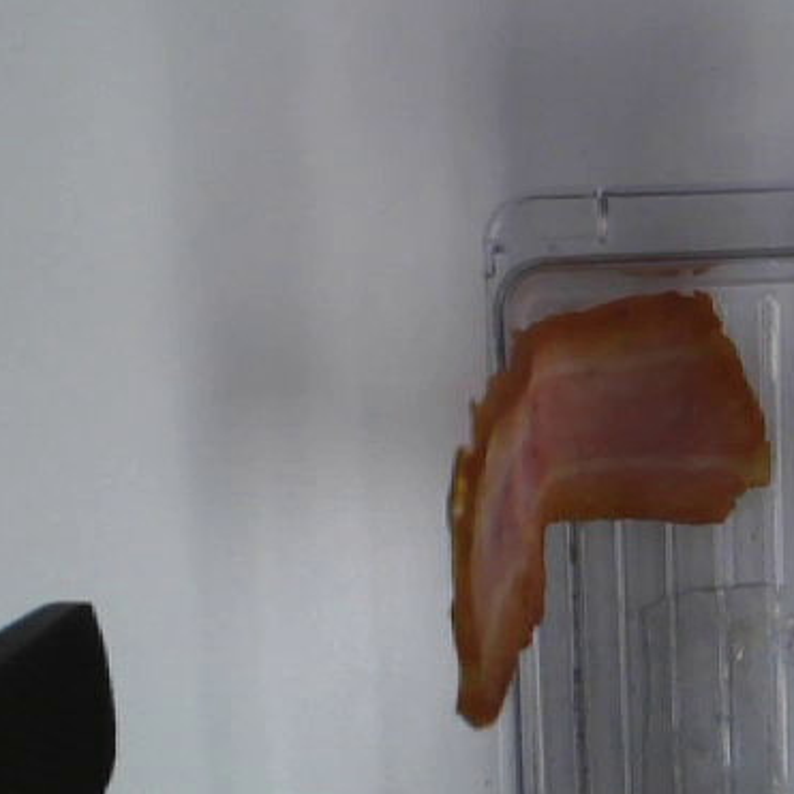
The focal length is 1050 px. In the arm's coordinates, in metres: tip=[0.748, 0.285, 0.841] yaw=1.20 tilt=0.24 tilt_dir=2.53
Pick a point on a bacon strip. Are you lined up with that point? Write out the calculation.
Bacon strip: at (606, 429)
Spot straight below the gripper: (520, 601)
Offset right in the picture ≈ 0.024 m
Offset up in the picture ≈ 0.011 m
Picture right, in the arm's axes = (cos(yaw), sin(yaw)) = (cos(1.20), sin(1.20)) = (0.362, 0.932)
Picture up, in the arm's axes = (-sin(yaw), cos(yaw)) = (-0.932, 0.362)
Move = offset right · picture right + offset up · picture up = 0.024 · (0.362, 0.932) + 0.011 · (-0.932, 0.362) = (-0.002, 0.026) m
New position = tip + move = (0.748, 0.285) + (-0.002, 0.026) = (0.746, 0.311) m
Distance to move = √((-0.002)² + 0.026²) = 0.026 m
Lined up (within 0.02 m)? 0.026 ≥ 0.02, so no
